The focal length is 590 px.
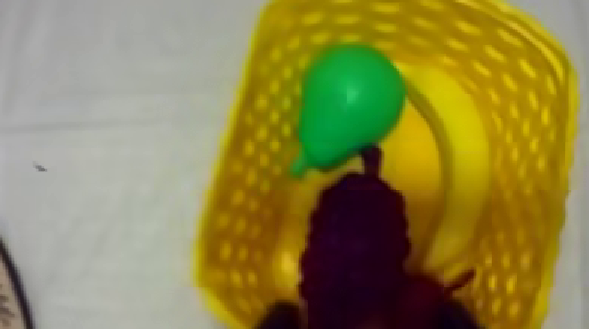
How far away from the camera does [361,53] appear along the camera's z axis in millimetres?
337

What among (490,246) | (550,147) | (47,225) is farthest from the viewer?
(47,225)

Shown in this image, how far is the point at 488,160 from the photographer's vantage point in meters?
0.348

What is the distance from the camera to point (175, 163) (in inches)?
15.77

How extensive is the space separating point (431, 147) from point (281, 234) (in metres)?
0.109

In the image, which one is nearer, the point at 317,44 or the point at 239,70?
the point at 317,44

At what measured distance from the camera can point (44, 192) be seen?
1.339 ft

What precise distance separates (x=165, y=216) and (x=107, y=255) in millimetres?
51

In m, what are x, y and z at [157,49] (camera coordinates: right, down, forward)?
(-0.102, -0.085, 0.421)

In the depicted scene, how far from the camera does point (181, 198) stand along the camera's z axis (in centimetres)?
39.5

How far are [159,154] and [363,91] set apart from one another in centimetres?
15.6

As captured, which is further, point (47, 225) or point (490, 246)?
point (47, 225)

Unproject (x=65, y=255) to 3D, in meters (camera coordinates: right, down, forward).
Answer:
(-0.165, 0.063, 0.396)

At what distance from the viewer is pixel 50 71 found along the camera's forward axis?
1.407 ft

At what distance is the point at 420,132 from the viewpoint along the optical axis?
0.368 meters

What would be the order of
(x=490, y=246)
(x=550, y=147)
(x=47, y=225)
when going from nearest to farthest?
(x=550, y=147), (x=490, y=246), (x=47, y=225)

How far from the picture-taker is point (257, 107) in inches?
12.35

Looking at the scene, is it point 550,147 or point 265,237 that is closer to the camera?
point 550,147

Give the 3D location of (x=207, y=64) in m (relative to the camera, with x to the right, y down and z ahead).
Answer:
(-0.063, -0.071, 0.414)

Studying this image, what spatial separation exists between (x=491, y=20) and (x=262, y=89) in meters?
0.131

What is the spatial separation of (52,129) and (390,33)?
258 millimetres

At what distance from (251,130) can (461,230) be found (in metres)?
0.140

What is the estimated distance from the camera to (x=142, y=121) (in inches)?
16.15
